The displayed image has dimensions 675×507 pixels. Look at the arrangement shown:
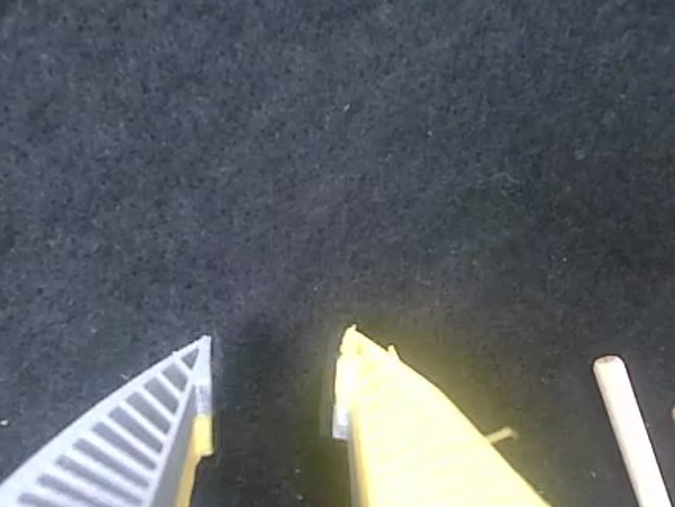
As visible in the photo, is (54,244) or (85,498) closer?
(85,498)

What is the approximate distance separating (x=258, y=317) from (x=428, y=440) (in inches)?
1.74

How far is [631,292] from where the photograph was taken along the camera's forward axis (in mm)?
145

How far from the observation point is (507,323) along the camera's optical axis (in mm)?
141

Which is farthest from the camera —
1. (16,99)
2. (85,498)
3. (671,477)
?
(671,477)

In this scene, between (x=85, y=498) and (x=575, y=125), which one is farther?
(x=575, y=125)

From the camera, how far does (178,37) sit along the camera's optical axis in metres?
0.129

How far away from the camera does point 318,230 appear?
134 mm

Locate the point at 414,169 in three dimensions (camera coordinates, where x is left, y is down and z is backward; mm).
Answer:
(-15, -16, -137)

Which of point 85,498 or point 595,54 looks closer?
point 85,498

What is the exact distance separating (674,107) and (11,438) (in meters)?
0.141

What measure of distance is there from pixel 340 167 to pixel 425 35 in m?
0.030

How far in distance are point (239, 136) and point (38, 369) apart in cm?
5.6

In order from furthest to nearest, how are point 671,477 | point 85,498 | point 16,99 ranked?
point 671,477 → point 16,99 → point 85,498

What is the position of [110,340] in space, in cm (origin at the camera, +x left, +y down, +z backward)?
(4.1, 1.6, -12.8)

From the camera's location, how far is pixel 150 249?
0.129 metres

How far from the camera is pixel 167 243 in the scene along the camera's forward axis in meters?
0.130

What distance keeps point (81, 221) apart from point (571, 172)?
3.69 inches

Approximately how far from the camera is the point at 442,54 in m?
0.138

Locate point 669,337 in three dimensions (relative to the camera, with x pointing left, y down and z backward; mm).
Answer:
(-66, 17, -147)

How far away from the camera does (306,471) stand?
135 millimetres

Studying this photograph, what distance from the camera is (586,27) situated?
0.467 feet

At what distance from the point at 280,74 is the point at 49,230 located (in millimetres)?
51
